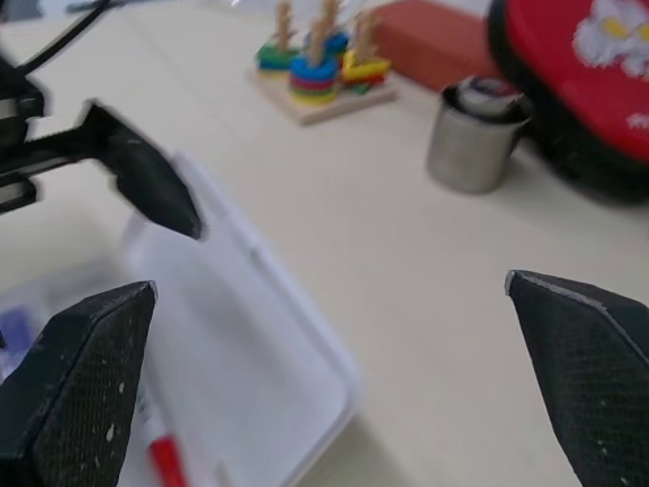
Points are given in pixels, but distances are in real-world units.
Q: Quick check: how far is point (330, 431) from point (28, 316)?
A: Best guess: 8.4 inches.
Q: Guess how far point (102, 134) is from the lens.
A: Maybe 8.4 inches.
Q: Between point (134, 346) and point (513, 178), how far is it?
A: Roughly 18.0 inches in a straight line.
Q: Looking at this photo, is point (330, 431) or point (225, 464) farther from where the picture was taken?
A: My answer is point (225, 464).
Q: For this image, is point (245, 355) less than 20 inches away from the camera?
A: Yes.
